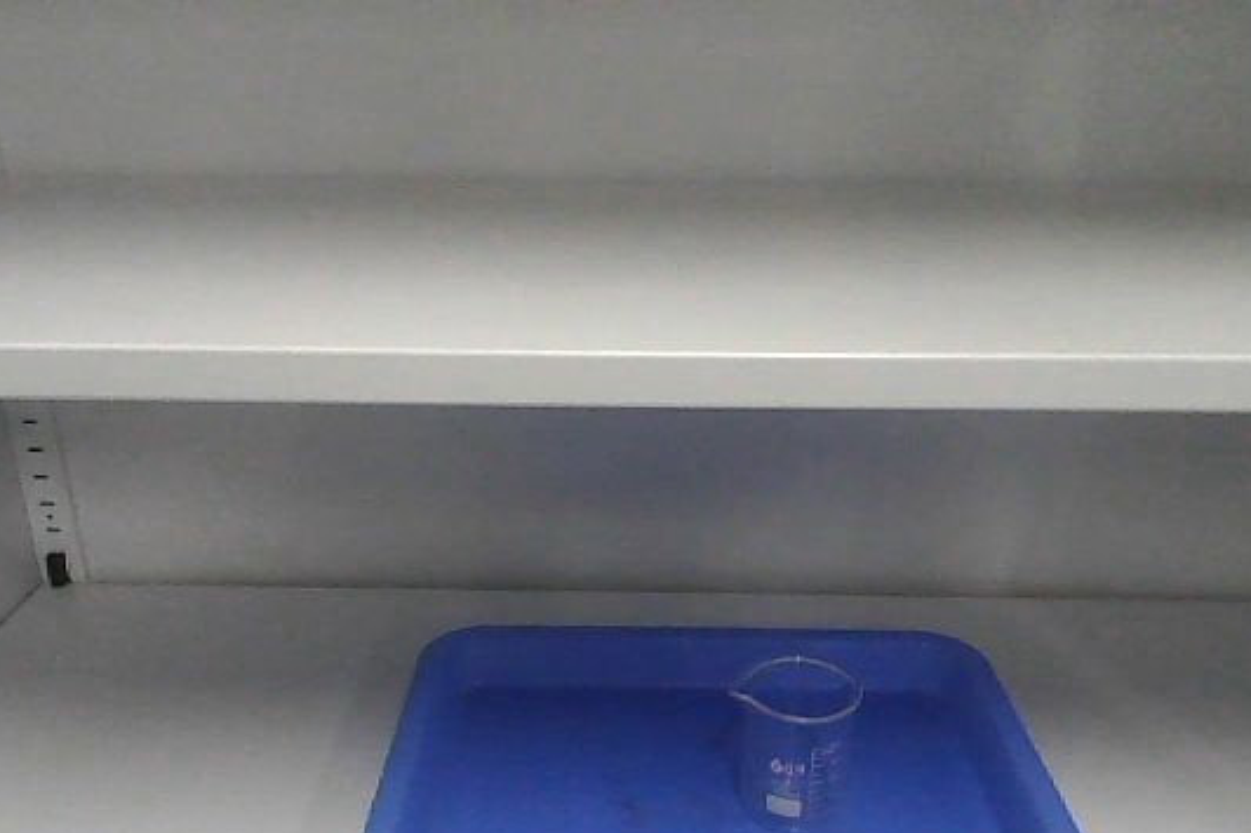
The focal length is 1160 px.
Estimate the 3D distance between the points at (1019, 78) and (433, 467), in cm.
43.6
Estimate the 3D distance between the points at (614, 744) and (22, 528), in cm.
44.3
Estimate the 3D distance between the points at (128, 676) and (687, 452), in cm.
38.5
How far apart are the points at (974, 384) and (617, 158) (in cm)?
39.1
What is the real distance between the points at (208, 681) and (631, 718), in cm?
26.4
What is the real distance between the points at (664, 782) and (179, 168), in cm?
47.2
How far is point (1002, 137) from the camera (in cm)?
69.4
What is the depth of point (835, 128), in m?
0.692
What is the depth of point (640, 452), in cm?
78.4
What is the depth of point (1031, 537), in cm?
80.0
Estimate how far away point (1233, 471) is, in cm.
77.1
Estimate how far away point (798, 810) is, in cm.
57.0
